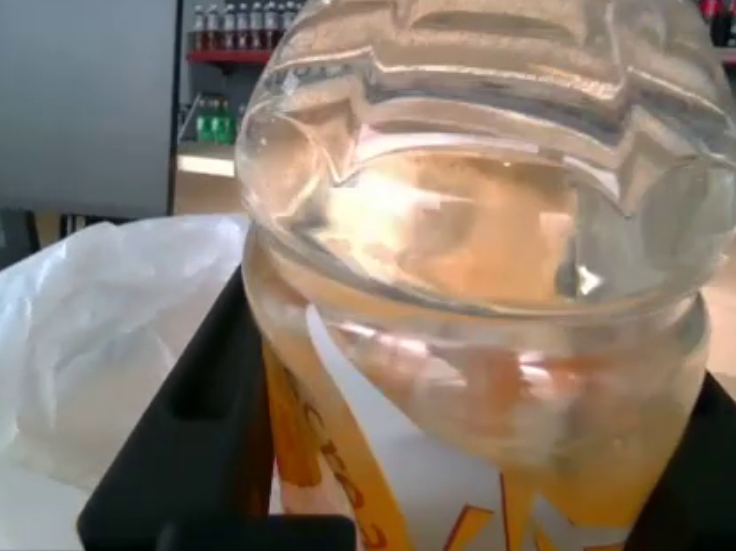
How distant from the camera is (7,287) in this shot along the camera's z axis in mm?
307

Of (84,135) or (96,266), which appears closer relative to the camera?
(96,266)

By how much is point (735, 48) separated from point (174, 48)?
1.588m

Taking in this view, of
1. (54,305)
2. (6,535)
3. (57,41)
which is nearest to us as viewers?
(6,535)

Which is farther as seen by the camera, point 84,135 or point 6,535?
point 84,135

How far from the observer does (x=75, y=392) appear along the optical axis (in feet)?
1.124

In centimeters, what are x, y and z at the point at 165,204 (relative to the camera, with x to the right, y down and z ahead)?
(-24.5, -8.6, 70.7)

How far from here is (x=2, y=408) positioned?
0.977 ft

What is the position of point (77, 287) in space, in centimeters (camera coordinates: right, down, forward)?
(-16.9, 0.7, 34.1)

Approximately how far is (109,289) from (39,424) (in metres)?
0.086

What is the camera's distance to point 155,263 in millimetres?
393

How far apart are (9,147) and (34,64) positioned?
0.105 metres

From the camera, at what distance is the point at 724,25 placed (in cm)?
157.8

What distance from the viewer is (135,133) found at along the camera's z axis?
694 millimetres

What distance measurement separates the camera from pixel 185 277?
1.359 feet

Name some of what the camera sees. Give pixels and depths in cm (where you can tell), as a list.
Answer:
- bag [31, 372]: 31.5 cm
- bottle [499, 250]

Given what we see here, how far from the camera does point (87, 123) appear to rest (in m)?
0.690

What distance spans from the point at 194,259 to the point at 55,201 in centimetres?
40.1
